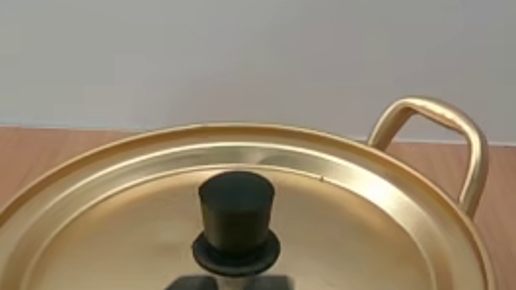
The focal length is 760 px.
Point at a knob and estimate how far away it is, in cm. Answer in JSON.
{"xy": [238, 218], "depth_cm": 22.5}
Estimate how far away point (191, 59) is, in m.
0.42
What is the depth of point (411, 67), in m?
0.42
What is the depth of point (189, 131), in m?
0.31
